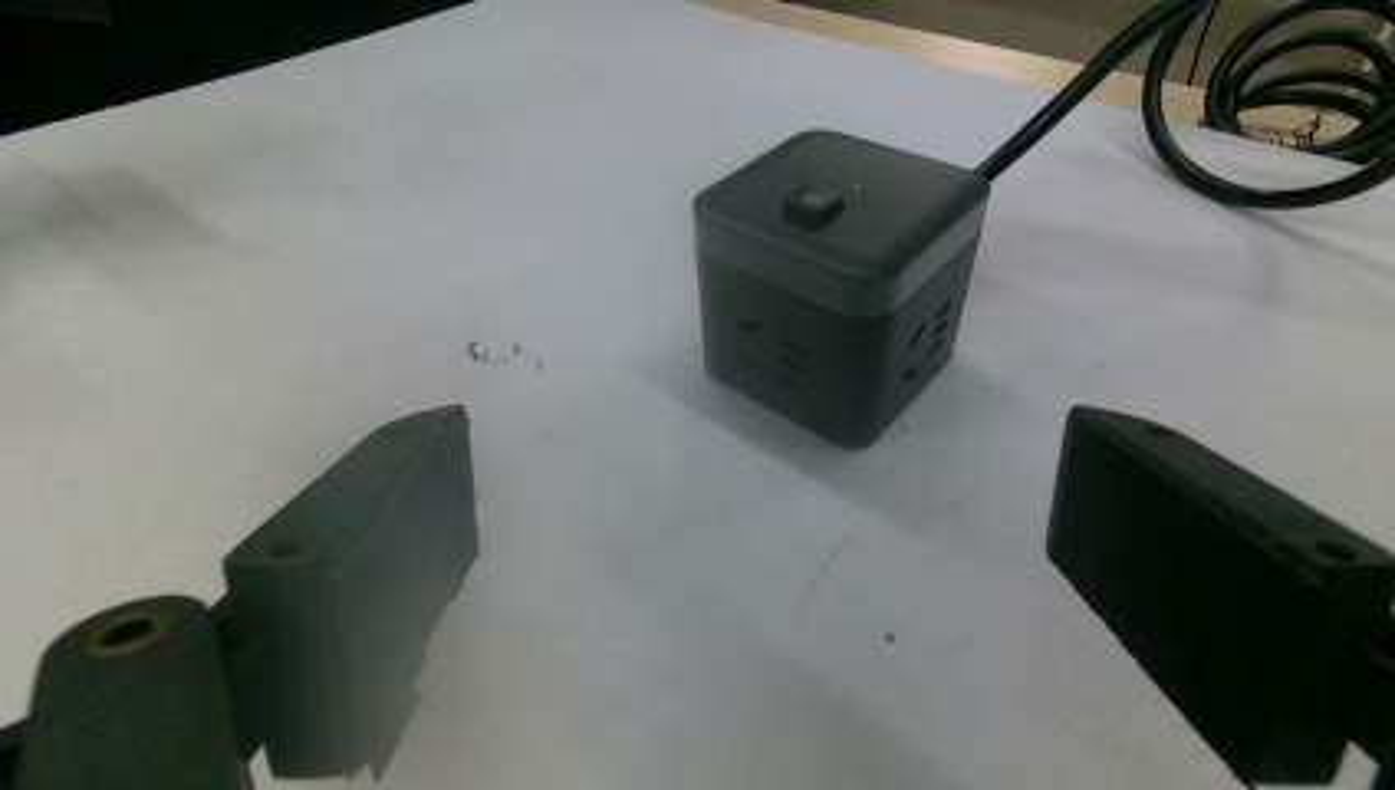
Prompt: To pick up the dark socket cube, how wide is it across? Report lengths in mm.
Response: around 74 millimetres

